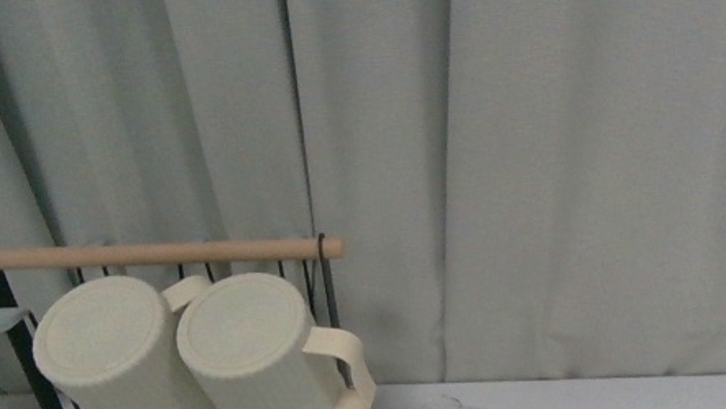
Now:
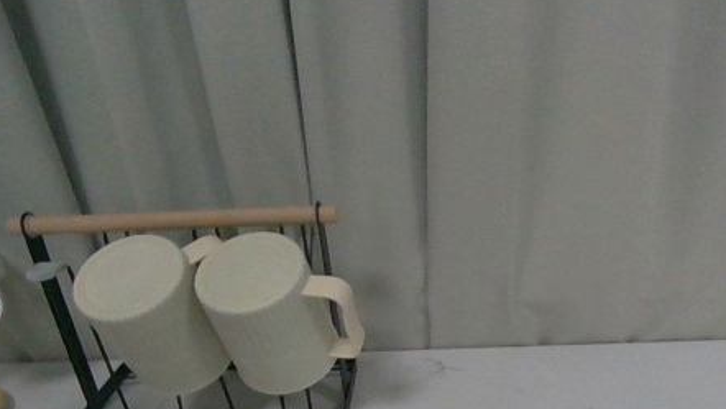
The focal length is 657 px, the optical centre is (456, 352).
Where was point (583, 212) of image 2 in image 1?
[625, 238]
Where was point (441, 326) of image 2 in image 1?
[458, 358]
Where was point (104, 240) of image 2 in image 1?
[75, 274]
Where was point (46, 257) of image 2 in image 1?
[8, 295]
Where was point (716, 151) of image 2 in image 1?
out of view
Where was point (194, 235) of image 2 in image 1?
[180, 272]
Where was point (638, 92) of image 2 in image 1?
[695, 104]
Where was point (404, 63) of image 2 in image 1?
[423, 69]
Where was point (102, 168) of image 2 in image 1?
[72, 188]
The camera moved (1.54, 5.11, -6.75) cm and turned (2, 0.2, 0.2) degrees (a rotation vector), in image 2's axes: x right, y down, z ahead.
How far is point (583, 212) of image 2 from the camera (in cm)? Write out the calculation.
Same point in image 1: (625, 238)
Lens distortion: small
Without the rotation = (625, 238) rotated by (-2, -0.2, -0.2) degrees = (621, 261)
Shift in y = 261 - 212 = 49 px
Pixels from centre = 261 - 352 = -91 px
Depth = (focal length * move down - pixels from centre * move ahead) / shift = (657 * 5.11 - (-91) * (-6.75)) / 49 = (3357.27 - 614.25) / 49 = 2743.02 / 49 = 56.0 cm
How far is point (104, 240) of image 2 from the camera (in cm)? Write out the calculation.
Same point in image 1: (75, 274)
Lens distortion: small
Without the rotation = (75, 274) rotated by (-2, -0.2, -0.2) degrees = (73, 298)
Shift in y = 298 - 240 = 58 px
Pixels from centre = 298 - 352 = -54 px
Depth = (focal length * move down - pixels from centre * move ahead) / shift = (657 * 5.11 - (-54) * (-6.75)) / 58 = (3357.27 - 364.5) / 58 = 2992.77 / 58 = 51.6 cm
